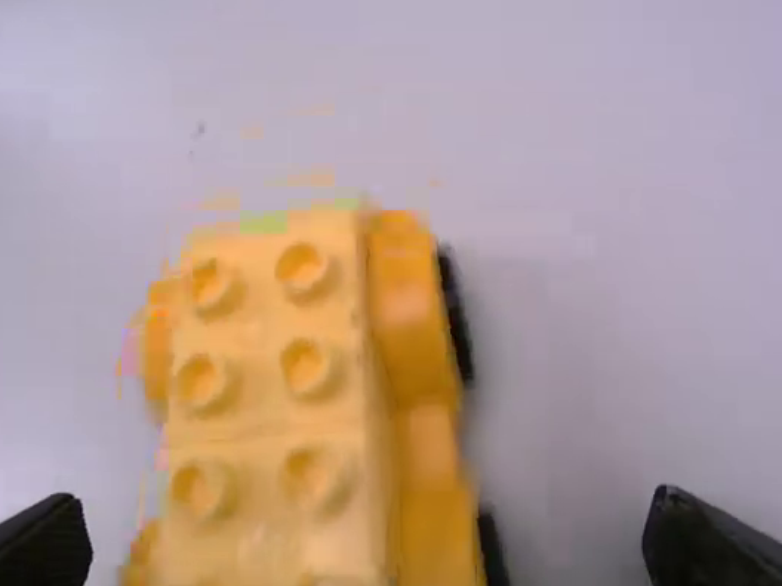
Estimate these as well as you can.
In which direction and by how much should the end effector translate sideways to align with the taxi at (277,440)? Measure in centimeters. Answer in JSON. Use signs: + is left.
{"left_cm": 1.2}
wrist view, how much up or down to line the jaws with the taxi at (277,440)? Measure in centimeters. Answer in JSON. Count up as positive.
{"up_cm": 2.2}
